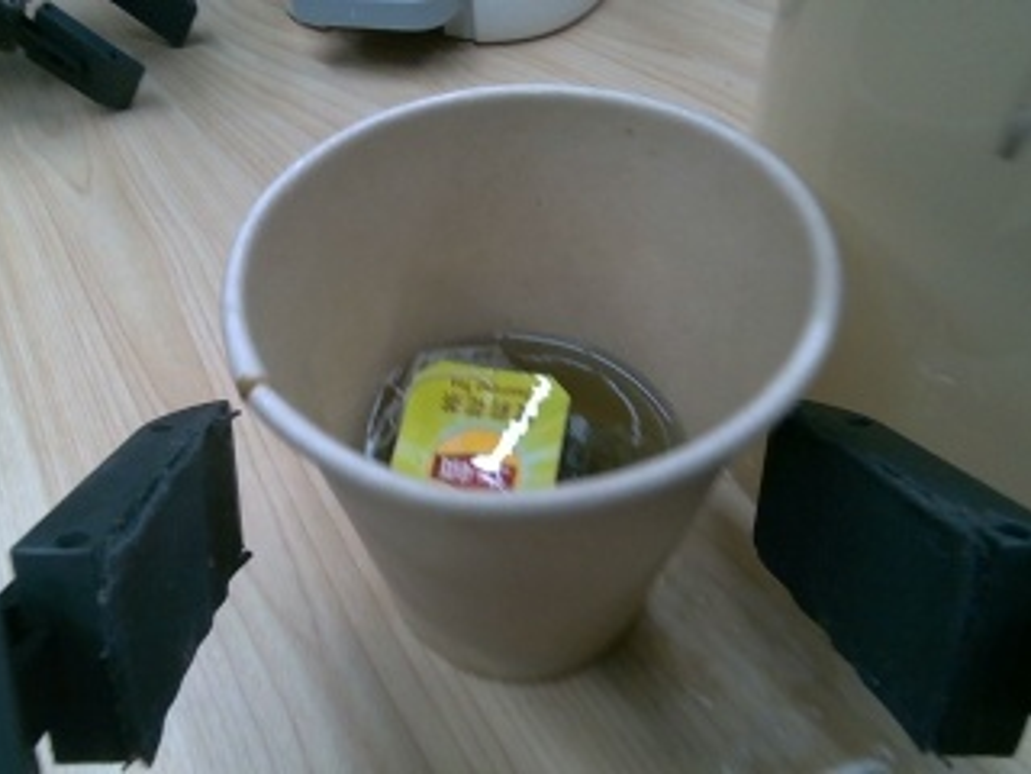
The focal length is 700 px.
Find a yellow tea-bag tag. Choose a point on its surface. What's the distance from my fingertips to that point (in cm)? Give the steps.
Where the fingertips would meet: pixel (492, 427), depth ≈ 11.2 cm
Yellow tea-bag tag: pixel (481, 420), depth ≈ 12.0 cm
Forward = object depth - fingertip depth = 12.0 - 11.2 = 0.8 cm
Right of the fingertips ≈ -0.1 cm
Down from the fingertips ≈ -0.1 cm
Distance = √(forward² + right² + down²) = √(0.8² + (-0.1)² + (-0.1)²) = 0.8 cm
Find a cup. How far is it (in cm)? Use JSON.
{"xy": [558, 211], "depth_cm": 11.9}
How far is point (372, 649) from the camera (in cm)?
13.7
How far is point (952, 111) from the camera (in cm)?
7.9
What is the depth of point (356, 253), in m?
0.11
